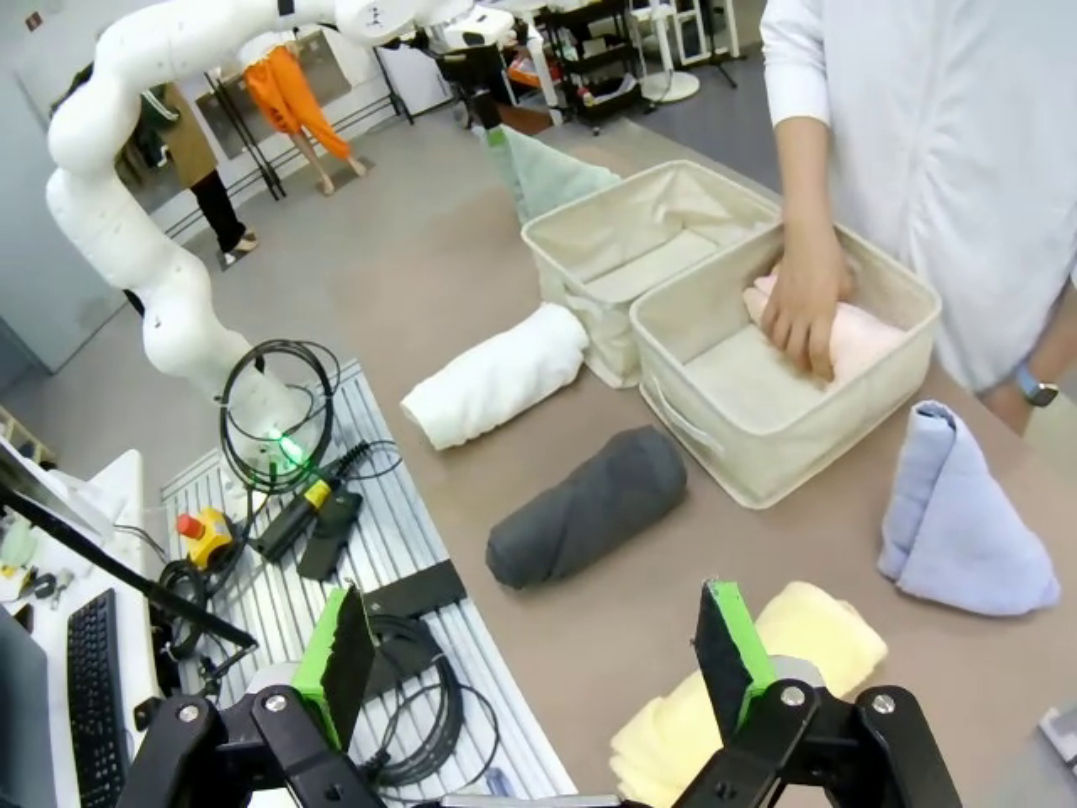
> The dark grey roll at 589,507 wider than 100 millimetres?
no
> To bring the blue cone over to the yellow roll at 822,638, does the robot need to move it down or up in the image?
down
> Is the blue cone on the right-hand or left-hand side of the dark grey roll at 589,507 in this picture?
right
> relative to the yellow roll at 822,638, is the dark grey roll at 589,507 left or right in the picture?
left
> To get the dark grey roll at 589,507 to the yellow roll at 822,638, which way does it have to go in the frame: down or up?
down
